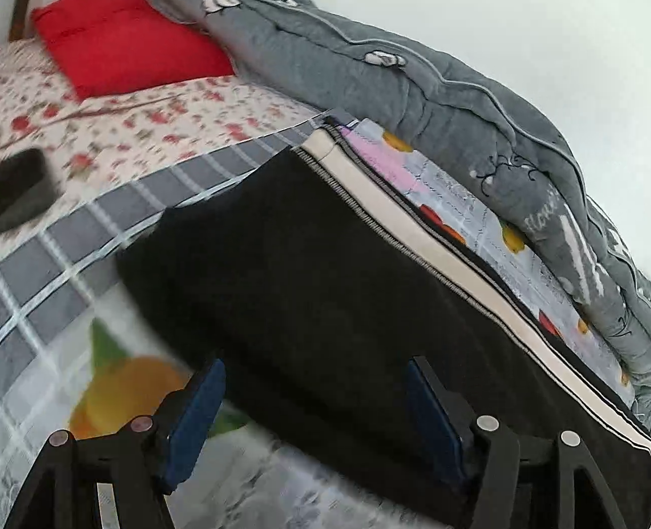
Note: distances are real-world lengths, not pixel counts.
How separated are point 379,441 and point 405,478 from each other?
30 millimetres

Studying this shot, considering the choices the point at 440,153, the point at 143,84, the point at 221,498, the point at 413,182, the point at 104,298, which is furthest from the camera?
the point at 440,153

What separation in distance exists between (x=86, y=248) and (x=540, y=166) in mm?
612

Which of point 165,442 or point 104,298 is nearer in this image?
point 165,442

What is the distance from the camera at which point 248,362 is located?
0.138 meters

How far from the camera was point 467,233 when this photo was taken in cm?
40.5

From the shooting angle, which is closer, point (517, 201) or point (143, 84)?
point (143, 84)

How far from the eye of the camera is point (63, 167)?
0.537ft

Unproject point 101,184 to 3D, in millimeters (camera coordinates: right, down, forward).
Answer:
(-154, -58, 169)

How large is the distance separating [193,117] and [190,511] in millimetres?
342

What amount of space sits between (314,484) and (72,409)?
11.2cm

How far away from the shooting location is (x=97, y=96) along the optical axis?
237 millimetres

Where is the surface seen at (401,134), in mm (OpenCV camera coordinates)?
(127, -217, 477)

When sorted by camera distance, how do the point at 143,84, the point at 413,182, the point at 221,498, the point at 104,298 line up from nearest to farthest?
the point at 221,498, the point at 104,298, the point at 143,84, the point at 413,182

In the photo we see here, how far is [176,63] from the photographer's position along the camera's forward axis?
33.2cm

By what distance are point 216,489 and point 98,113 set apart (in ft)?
1.072

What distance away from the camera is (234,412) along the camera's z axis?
12.3cm

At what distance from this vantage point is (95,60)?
0.232 metres

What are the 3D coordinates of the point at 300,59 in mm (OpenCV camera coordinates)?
(-37, -321, 409)

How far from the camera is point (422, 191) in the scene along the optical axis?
0.406m

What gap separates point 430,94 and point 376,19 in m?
0.372

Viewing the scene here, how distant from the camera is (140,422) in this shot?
0.066 metres
